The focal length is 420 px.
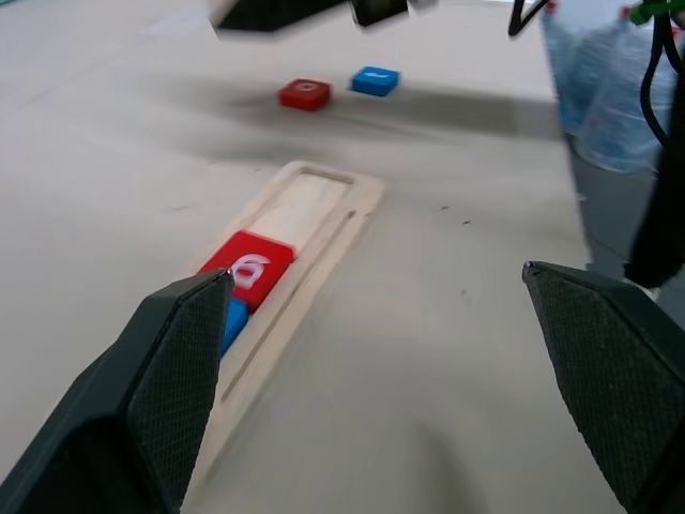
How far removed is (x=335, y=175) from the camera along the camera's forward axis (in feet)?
0.787

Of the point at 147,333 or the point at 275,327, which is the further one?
the point at 275,327

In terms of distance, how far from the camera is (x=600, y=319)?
74mm

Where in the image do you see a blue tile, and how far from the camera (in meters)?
(375,79), 0.319 meters

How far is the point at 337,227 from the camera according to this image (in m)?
0.208

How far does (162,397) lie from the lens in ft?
0.211

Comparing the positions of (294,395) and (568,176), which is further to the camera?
(568,176)

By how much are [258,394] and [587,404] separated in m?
0.102

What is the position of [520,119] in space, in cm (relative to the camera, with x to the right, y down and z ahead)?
(12.5, -9.6, 29.9)

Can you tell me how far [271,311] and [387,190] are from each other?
0.102 metres

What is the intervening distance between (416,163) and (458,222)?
0.188ft

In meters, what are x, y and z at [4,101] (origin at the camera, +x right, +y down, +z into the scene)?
(-0.255, -0.116, 0.314)

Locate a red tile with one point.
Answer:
[305, 92]

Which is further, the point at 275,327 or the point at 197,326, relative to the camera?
the point at 275,327

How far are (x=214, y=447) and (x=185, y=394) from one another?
66 mm

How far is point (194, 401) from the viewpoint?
0.251 feet

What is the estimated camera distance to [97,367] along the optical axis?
0.062m

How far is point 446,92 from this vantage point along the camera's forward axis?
332mm

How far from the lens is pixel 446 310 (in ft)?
0.563
